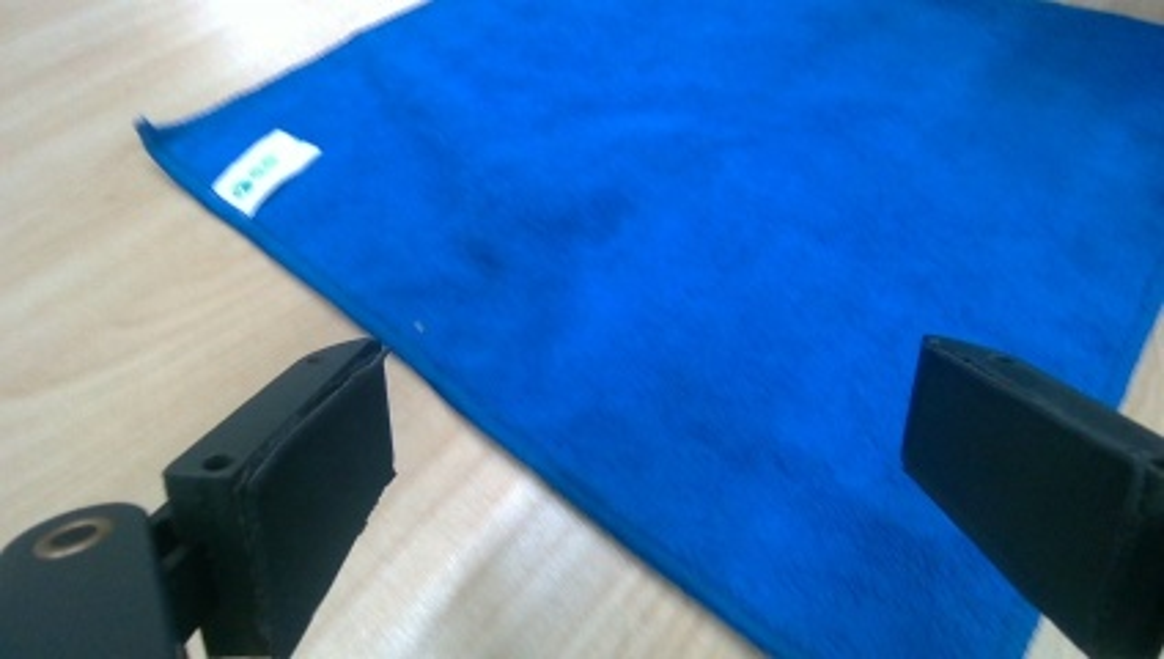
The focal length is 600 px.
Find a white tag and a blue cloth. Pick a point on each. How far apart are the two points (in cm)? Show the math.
White tag: at (281, 155), depth ≈ 21.2 cm
Blue cloth: at (649, 207), depth ≈ 20.1 cm
Difference in the image plane ≈ 13.2 cm
Depth difference = 21.2 - 20.1 = 1.1 cm
Straight-line distance = √(difference in the image plane² + depth difference²) = √(13.2² + 1.1²) = 13.2 cm
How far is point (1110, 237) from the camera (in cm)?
20.1
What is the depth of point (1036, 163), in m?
0.220
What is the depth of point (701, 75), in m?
0.243
